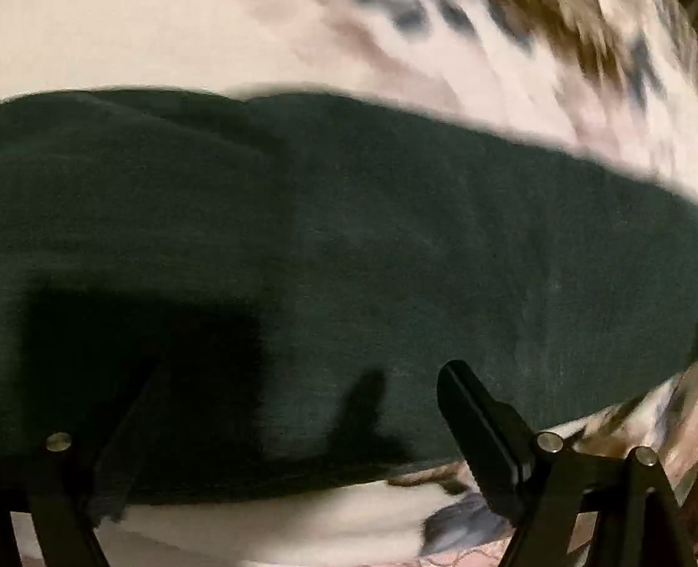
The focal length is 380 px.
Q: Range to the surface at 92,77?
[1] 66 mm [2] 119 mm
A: 2
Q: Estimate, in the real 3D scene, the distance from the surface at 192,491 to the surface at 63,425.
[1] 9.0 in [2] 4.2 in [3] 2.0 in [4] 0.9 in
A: 3
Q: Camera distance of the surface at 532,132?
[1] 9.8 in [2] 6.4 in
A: 2
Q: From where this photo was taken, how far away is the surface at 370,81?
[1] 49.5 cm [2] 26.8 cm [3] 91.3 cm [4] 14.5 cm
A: 4
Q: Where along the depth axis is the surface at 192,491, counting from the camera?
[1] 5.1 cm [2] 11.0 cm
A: 2
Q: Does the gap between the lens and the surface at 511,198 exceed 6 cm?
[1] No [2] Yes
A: 2
